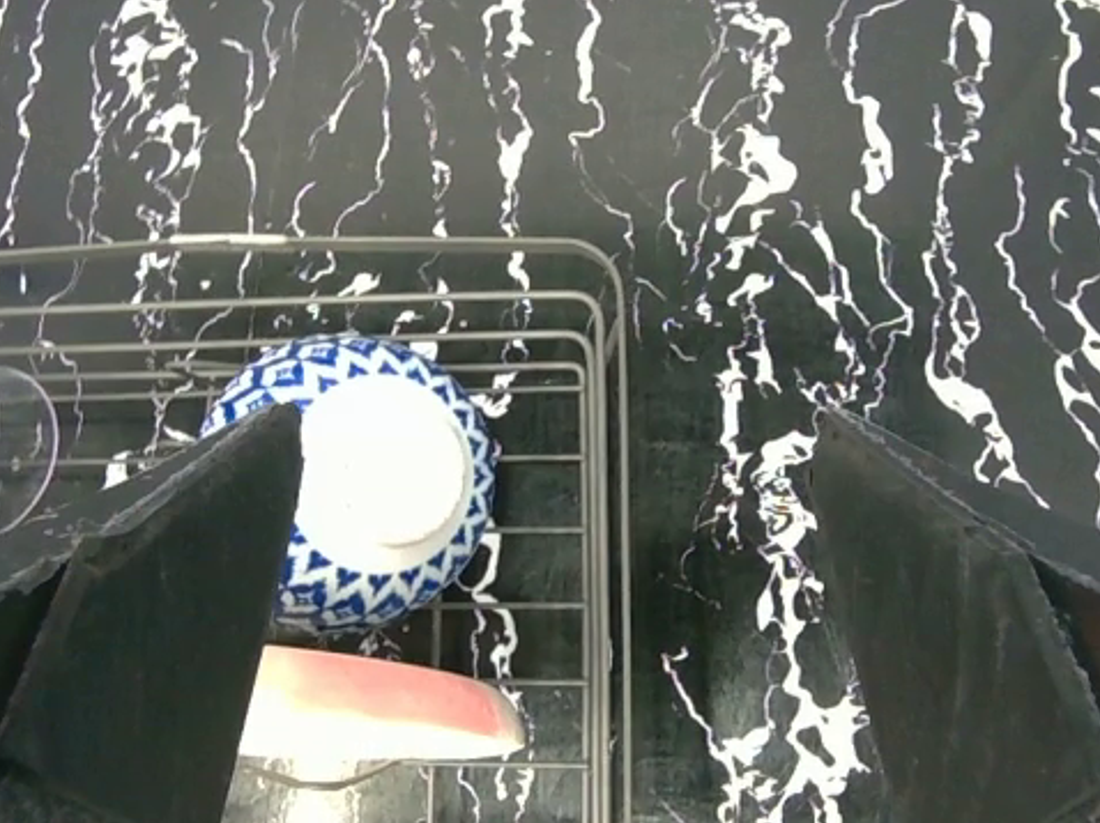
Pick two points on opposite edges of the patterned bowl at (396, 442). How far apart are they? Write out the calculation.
Real span: about 10.5 cm
Opposite edges: (309, 339), (417, 605)
Span in pixels = sqrt((417 - 309)^2 + (605 - 339)^2) = 287 px
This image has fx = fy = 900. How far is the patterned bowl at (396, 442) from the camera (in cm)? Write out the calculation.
Distance from the camera = focal length * real span / span in pixels = 900 * 10.5 / 287 = 32.9 cm
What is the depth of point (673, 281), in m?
0.426
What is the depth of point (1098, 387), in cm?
38.8
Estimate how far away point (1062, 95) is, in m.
0.432
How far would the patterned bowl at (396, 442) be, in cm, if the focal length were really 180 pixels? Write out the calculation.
Distance from the camera = focal length * real span / span in pixels = 180 * 10.5 / 287 = 6.6 cm
